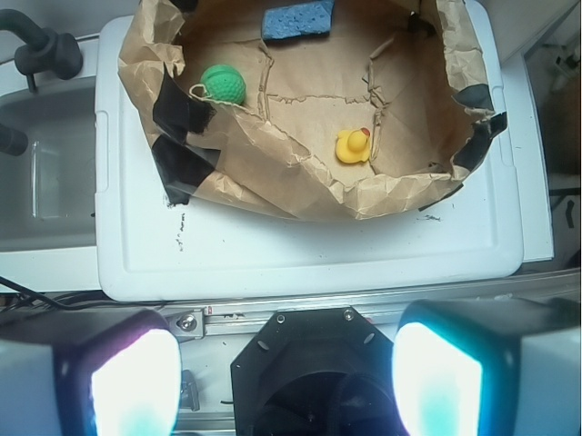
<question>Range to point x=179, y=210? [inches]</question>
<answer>Roughly 12 in from the viewpoint.</answer>
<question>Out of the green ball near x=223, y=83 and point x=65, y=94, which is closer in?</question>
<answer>It's the green ball near x=223, y=83.</answer>
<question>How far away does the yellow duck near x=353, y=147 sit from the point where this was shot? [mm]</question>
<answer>Close to 274 mm.</answer>
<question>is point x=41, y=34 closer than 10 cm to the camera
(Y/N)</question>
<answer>N.</answer>
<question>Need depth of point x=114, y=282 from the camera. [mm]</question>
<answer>Roughly 289 mm from the viewpoint.</answer>
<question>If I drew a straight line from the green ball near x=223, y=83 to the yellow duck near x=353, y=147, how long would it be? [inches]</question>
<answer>Close to 5 in.</answer>
